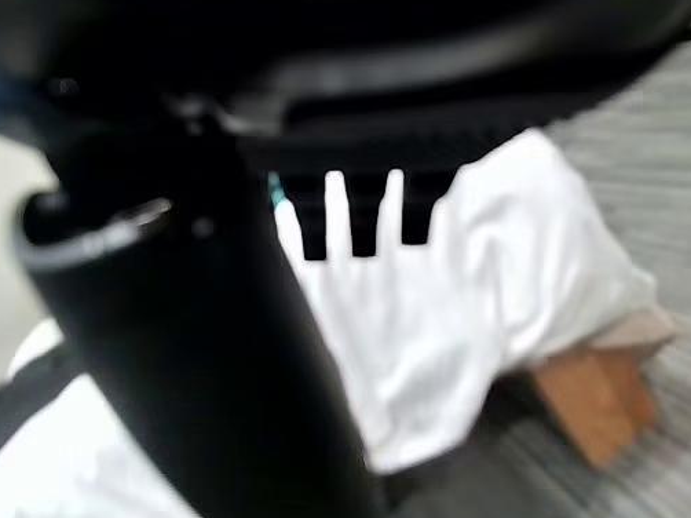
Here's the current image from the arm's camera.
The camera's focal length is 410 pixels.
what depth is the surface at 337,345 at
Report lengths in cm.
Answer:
48.2 centimeters
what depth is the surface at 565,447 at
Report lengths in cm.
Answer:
78.3 centimeters
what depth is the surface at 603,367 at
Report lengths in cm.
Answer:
61.4 centimeters
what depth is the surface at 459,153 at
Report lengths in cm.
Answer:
6.7 centimeters
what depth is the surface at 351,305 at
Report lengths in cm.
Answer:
48.0 centimeters
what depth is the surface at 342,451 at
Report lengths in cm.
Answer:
8.7 centimeters
